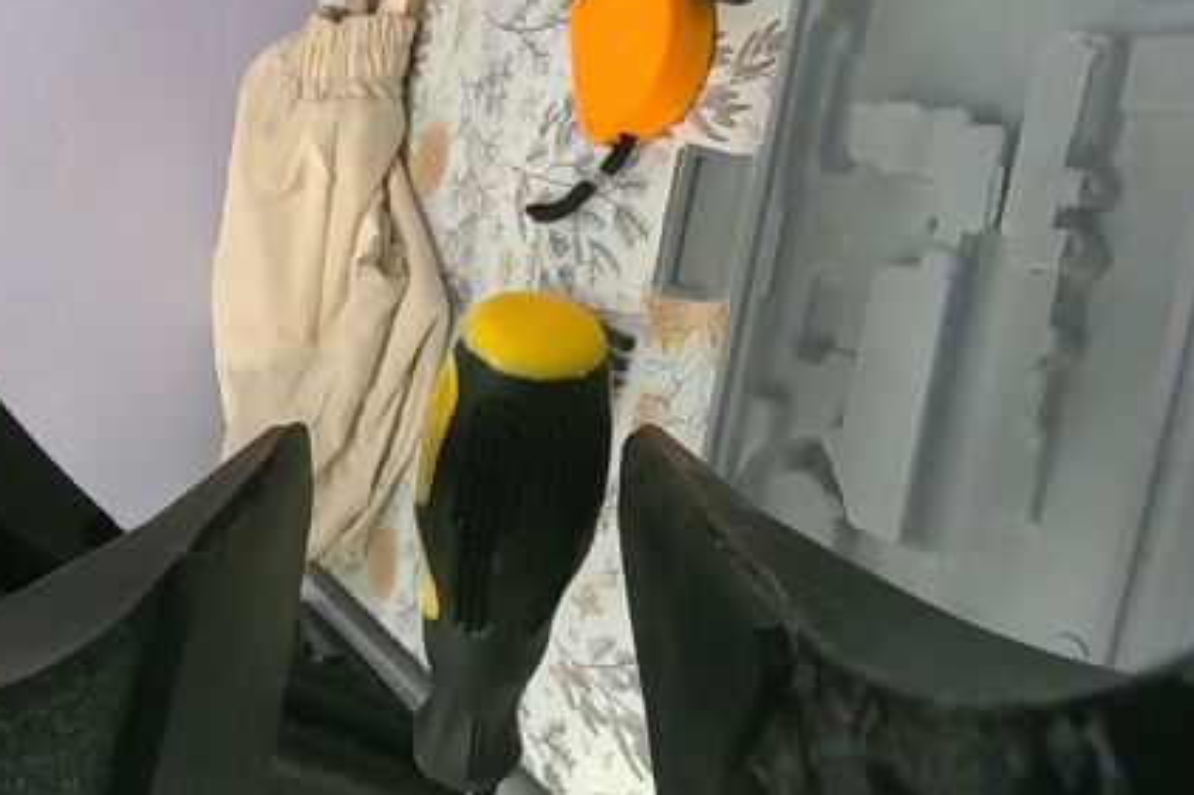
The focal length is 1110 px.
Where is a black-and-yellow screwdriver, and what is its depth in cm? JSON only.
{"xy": [519, 428], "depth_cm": 13.4}
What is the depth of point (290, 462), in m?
0.13
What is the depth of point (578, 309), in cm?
14.0
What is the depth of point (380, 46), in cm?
57.2
